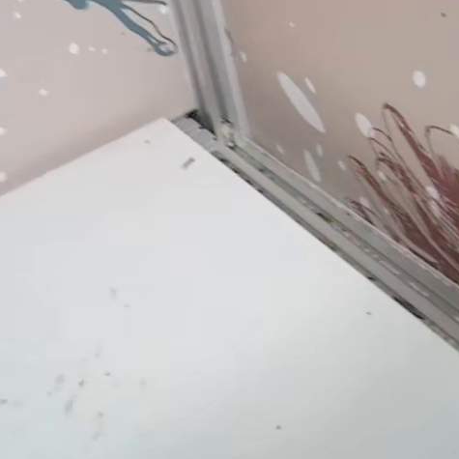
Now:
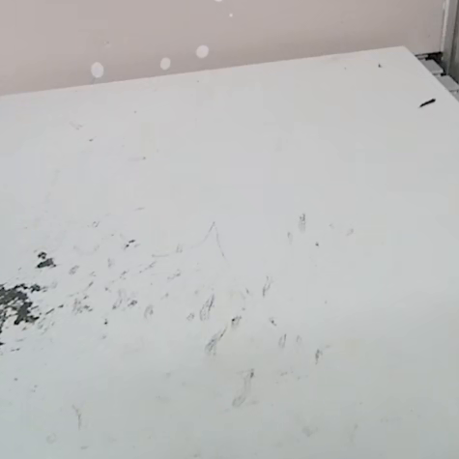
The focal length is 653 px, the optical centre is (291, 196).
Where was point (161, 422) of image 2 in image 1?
out of view
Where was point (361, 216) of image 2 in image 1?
[154, 273]
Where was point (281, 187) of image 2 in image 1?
[92, 272]
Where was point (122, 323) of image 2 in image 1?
[0, 418]
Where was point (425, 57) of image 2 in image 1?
[184, 118]
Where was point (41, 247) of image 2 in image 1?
out of view
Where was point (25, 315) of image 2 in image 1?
out of view
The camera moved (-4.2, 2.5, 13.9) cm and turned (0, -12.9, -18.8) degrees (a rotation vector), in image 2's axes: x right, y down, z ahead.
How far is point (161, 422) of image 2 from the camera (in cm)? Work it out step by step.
Match in image 1: out of view, so can't triangulate
Estimated depth: about 24.4 cm
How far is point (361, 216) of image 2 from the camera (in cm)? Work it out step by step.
Match in image 1: (154, 273)
Lens distortion: small, but non-square pixels can throw off triangulation
Estimated depth: about 34.5 cm
